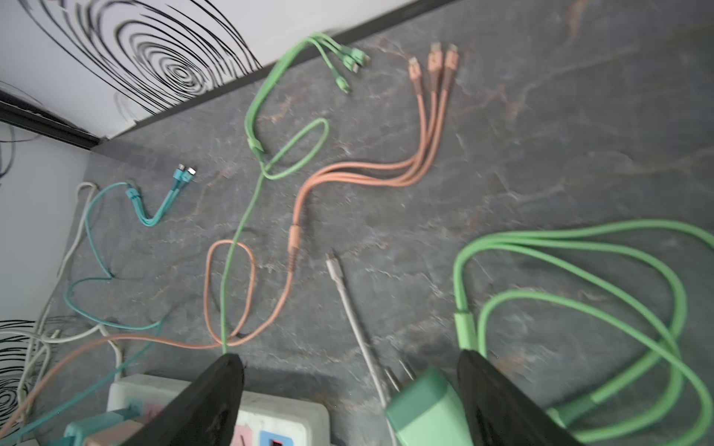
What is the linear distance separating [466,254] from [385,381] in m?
0.107

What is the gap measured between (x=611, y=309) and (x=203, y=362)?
357 mm

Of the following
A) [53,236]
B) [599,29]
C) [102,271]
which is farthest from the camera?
[53,236]

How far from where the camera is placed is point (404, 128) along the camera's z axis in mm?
218

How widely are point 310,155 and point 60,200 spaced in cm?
71.7

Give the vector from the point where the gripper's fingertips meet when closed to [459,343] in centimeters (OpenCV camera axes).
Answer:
(7.0, 2.3, 6.6)

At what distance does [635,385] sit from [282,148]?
316 millimetres

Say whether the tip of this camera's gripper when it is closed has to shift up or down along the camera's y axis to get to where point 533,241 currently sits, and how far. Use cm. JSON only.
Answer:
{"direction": "up", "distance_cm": 3.9}

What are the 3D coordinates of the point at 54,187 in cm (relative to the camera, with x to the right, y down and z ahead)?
(-68.6, -7.4, 57.8)

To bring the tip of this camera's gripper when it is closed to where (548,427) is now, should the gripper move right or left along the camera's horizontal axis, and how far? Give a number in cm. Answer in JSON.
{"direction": "right", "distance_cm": 4.8}

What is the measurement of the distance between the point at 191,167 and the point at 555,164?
423 millimetres

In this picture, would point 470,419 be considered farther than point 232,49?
No

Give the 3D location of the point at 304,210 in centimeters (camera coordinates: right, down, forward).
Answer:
(-4.6, -1.0, 25.3)

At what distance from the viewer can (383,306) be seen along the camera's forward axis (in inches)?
7.82

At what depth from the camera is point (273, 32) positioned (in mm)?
319

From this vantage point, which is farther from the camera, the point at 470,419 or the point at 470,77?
the point at 470,77

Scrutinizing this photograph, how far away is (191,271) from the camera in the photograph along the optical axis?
322mm

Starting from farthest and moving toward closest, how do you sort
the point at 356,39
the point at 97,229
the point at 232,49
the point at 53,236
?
the point at 53,236 → the point at 97,229 → the point at 232,49 → the point at 356,39

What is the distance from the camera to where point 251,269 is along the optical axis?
0.272 m

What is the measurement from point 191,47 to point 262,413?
0.437m

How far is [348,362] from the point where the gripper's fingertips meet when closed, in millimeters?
122

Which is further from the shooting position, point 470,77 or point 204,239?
point 204,239

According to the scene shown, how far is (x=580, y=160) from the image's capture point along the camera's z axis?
0.157m

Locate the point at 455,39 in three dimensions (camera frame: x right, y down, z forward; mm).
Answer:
(90, -144, 210)

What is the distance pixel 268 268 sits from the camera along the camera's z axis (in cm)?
26.2

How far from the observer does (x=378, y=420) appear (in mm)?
186

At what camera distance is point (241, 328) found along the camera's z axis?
26.3 centimetres
